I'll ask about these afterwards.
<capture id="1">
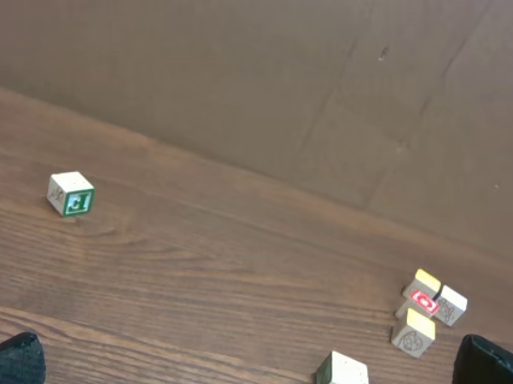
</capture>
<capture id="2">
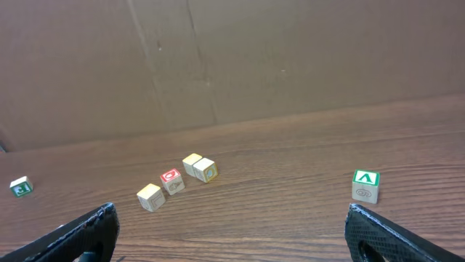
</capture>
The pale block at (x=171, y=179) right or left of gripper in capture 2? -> left
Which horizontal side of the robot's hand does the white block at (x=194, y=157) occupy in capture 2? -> left
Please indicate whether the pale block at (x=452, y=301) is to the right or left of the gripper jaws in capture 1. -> right
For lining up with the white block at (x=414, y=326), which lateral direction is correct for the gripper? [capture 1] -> right
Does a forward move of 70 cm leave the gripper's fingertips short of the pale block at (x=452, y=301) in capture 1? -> no
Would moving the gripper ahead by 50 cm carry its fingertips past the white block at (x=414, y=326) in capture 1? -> yes
